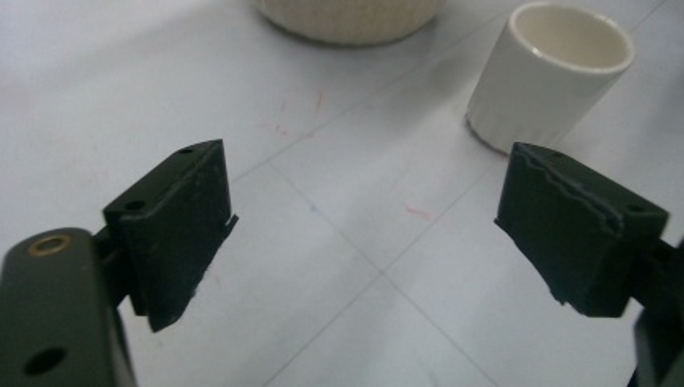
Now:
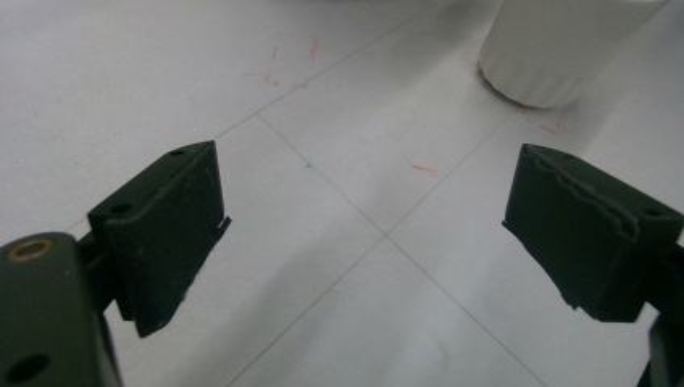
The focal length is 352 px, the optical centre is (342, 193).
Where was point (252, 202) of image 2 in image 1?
[262, 241]
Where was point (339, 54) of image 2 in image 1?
[342, 106]
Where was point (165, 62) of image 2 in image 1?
[187, 114]
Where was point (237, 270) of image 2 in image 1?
[248, 303]
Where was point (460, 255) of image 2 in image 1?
[449, 292]
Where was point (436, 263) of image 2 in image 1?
[427, 299]
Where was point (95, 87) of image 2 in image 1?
[126, 137]
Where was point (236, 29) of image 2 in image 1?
[250, 85]
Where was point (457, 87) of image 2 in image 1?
[447, 137]
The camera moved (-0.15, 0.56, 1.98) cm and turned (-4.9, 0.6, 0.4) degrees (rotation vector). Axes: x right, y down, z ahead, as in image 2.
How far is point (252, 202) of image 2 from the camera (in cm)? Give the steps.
In image 1: (262, 241)
Lens distortion: small
Without the rotation = (262, 241) rotated by (4.9, -0.6, -0.4) degrees = (259, 211)
Parallax in y = 211 - 202 = 9 px, too small to triangulate
Estimated depth: about 15.8 cm
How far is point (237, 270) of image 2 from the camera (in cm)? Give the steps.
In image 1: (248, 303)
Lens distortion: small
Without the rotation = (248, 303) rotated by (4.9, -0.6, -0.4) degrees = (247, 272)
Parallax in x = 247 - 237 = 10 px
Pixels from centre = 247 - 342 = -95 px
Depth = (focal length * move right - pixels from centre * move ahead) / parallax = (352 * (-0.15) - (-95) * 1.98) / 10 = (-52.8 - (-188.1)) / 10 = 135.3 / 10 = 13.5 cm
